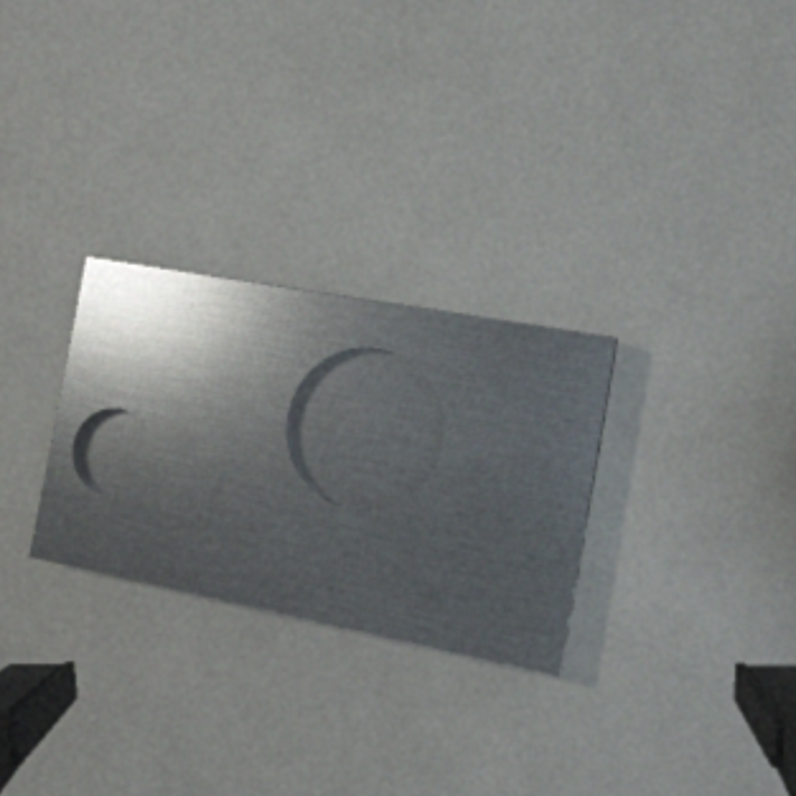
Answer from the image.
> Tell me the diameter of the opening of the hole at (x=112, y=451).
~2.5 centimetres.
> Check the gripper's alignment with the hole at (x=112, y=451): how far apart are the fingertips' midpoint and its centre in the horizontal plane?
~11.6 centimetres.
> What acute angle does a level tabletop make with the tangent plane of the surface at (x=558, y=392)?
~0 deg.
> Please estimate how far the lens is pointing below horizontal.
~76 deg.
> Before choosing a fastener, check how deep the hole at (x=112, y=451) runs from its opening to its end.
~0.4 centimetres.
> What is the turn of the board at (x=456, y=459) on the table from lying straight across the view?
~10 deg.
